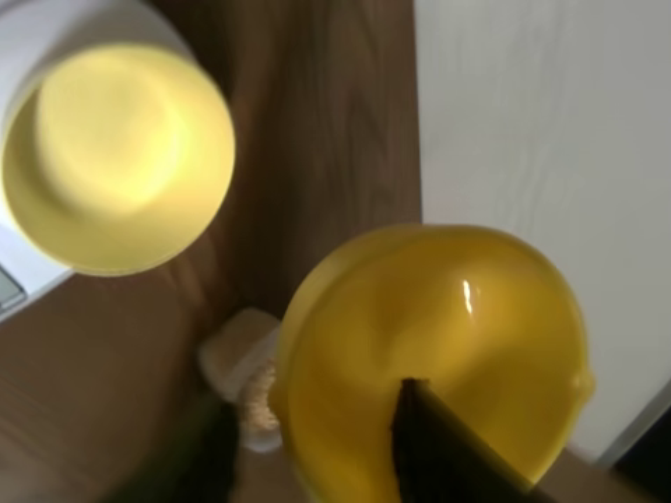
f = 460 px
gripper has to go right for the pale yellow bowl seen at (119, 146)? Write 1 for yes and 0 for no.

0

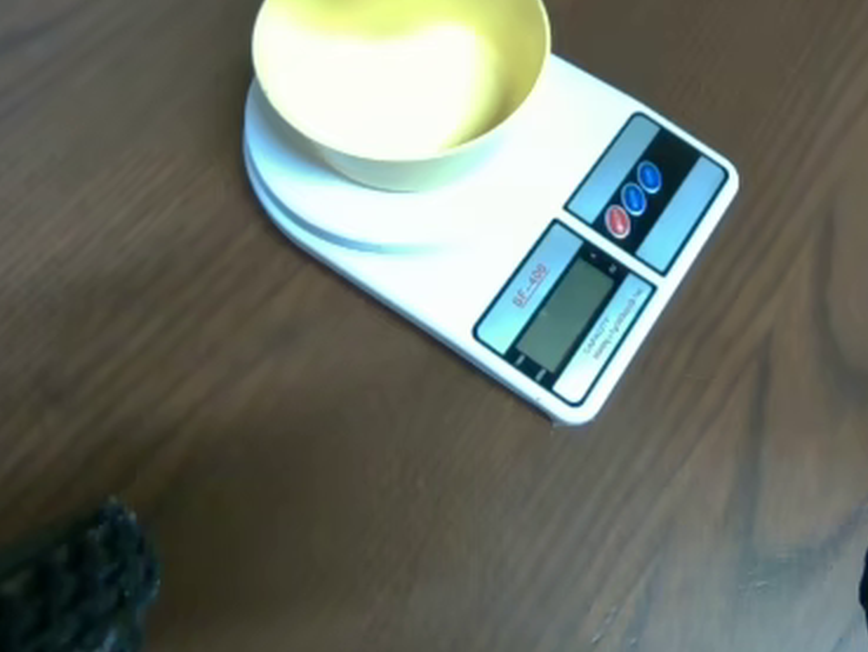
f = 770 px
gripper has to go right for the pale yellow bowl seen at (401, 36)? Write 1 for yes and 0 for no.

0

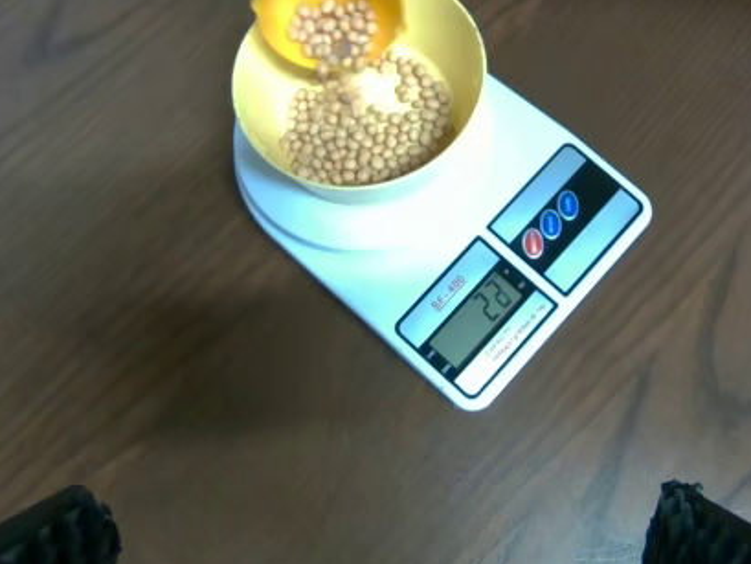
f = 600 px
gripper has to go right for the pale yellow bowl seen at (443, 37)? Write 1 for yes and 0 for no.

1

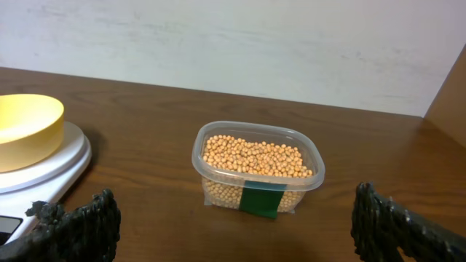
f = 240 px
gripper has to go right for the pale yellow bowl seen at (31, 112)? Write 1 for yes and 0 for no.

0

